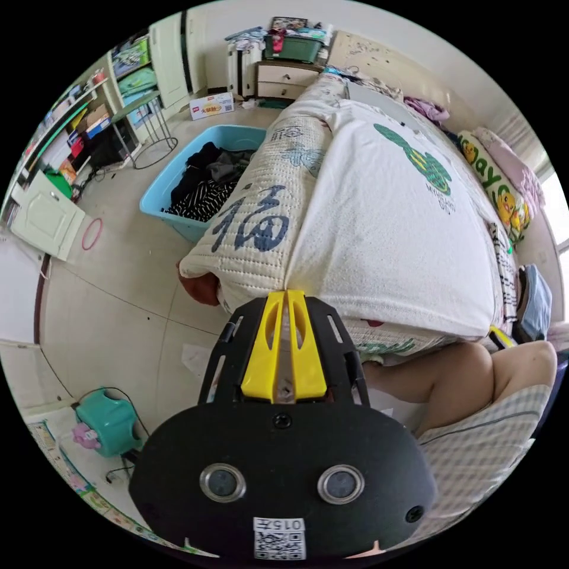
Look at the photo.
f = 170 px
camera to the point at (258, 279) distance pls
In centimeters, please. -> Roughly 15.7 centimeters.
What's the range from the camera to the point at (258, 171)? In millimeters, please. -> Roughly 186 millimeters.
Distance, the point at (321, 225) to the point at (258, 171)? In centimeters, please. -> Roughly 12.1 centimeters.
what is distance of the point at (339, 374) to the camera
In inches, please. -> Roughly 2.6 inches.
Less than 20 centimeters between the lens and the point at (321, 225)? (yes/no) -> Yes.
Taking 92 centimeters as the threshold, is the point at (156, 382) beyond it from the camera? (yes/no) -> No.
